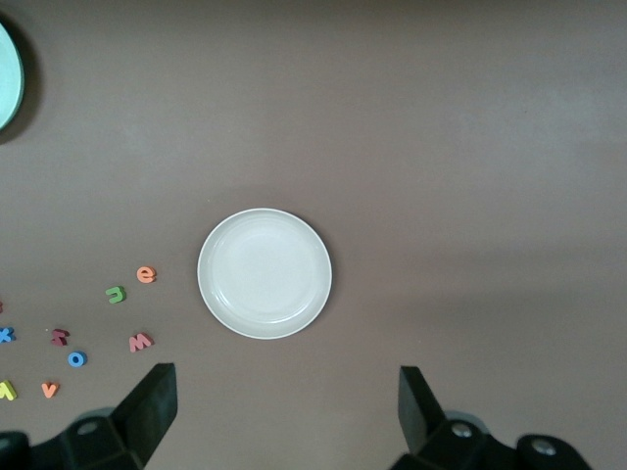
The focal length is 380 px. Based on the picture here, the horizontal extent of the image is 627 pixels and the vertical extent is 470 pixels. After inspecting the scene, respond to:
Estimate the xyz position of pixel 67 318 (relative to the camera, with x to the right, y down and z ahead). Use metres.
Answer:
(-0.401, 0.133, 0.605)

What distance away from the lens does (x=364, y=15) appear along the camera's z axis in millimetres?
528

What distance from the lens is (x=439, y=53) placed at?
0.53 metres

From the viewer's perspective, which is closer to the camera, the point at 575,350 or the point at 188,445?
the point at 575,350

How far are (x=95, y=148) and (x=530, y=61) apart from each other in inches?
25.41

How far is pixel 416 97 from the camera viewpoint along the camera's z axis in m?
0.54

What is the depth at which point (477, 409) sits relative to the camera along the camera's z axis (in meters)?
0.60

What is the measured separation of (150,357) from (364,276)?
0.37 metres

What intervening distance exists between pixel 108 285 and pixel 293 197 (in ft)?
1.07

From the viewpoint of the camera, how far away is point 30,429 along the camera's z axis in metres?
0.64

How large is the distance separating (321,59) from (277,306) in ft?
1.22

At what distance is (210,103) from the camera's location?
55.1 centimetres

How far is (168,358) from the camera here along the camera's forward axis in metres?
0.61

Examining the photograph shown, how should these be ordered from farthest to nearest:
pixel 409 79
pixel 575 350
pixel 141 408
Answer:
pixel 575 350 → pixel 409 79 → pixel 141 408

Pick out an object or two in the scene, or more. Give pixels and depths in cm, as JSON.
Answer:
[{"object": "beige plate", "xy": [265, 273], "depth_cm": 57.9}]

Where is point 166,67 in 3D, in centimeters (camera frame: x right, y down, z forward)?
(-21.7, -24.6, 54.6)

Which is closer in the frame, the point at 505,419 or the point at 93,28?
the point at 93,28

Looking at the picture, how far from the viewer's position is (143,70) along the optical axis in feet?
1.80
